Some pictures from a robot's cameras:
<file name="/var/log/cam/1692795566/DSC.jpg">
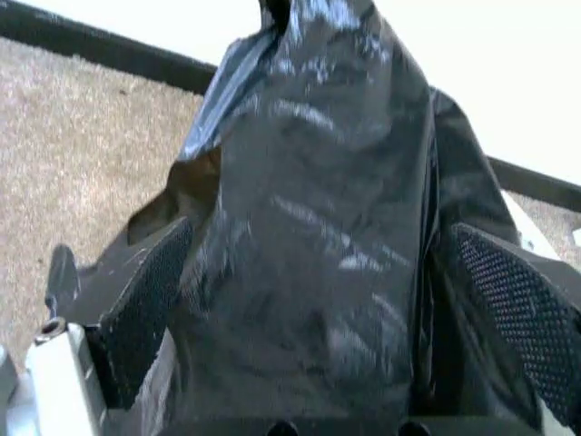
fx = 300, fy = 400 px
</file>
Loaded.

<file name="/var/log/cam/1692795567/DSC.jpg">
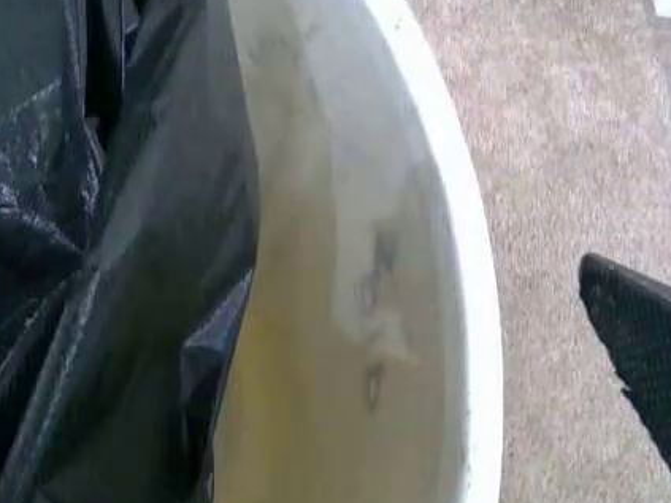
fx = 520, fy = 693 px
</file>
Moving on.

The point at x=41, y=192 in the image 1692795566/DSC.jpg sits 38.2 cm from the camera.
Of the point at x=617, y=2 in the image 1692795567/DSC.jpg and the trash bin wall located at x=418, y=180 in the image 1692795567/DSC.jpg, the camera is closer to the trash bin wall located at x=418, y=180 in the image 1692795567/DSC.jpg.
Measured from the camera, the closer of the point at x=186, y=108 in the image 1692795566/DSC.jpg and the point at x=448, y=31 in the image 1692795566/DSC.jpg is the point at x=448, y=31 in the image 1692795566/DSC.jpg.
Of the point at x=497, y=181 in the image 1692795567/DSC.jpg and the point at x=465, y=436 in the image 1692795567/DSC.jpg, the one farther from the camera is the point at x=497, y=181 in the image 1692795567/DSC.jpg.
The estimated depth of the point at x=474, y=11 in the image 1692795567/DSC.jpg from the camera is 54.3 cm.
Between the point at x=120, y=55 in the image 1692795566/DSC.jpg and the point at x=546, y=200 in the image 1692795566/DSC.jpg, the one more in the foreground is the point at x=120, y=55 in the image 1692795566/DSC.jpg.
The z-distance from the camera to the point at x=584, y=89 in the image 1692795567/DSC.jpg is 56.3 cm.
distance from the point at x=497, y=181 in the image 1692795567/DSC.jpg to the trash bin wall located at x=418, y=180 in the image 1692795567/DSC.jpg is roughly 36.4 cm
